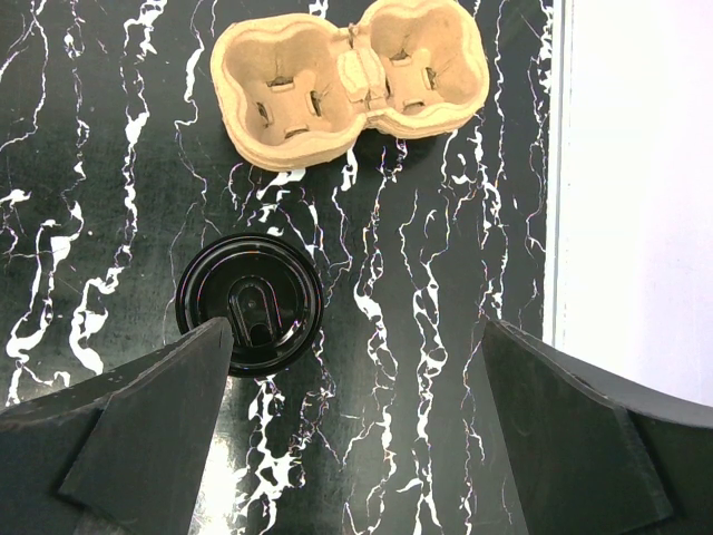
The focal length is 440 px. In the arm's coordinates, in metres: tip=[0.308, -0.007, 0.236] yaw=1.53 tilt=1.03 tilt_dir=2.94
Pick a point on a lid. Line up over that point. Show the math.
Lid: at (252, 300)
Going straight down, the gripper lands at: (307, 332)
Gap right in the image ~ -0.035 m
Gap up in the image ~ 0.021 m
Image right, in the arm's axes = (cos(yaw), sin(yaw)) = (cos(1.53), sin(1.53)) = (0.041, 0.999)
Image up, in the arm's axes = (-sin(yaw), cos(yaw)) = (-0.999, 0.041)
Move = gap right * image right + gap up * image up = -0.035 * (0.041, 0.999) + 0.021 * (-0.999, 0.041) = (-0.022, -0.034) m
New position = tip + move = (0.308, -0.007) + (-0.022, -0.034) = (0.286, -0.041) m
Distance to move = sqrt((-0.022)**2 + (-0.034)**2) = 0.040 m
Lined up before moving (within 0.02 m)? 0.040 >= 0.02, so no
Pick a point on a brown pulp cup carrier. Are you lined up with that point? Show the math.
Brown pulp cup carrier: at (351, 78)
Going straight down, the gripper lands at: (307, 332)
Gap right in the image ~ 0.033 m
Gap up in the image ~ 0.188 m
Image right, in the arm's axes = (cos(yaw), sin(yaw)) = (cos(1.53), sin(1.53)) = (0.041, 0.999)
Image up, in the arm's axes = (-sin(yaw), cos(yaw)) = (-0.999, 0.041)
Move = gap right * image right + gap up * image up = 0.033 * (0.041, 0.999) + 0.188 * (-0.999, 0.041) = (-0.186, 0.041) m
New position = tip + move = (0.308, -0.007) + (-0.186, 0.041) = (0.122, 0.034) m
Distance to move = sqrt((-0.186)**2 + 0.041**2) = 0.190 m
Lined up (within 0.02 m)? 0.190 >= 0.02, so no
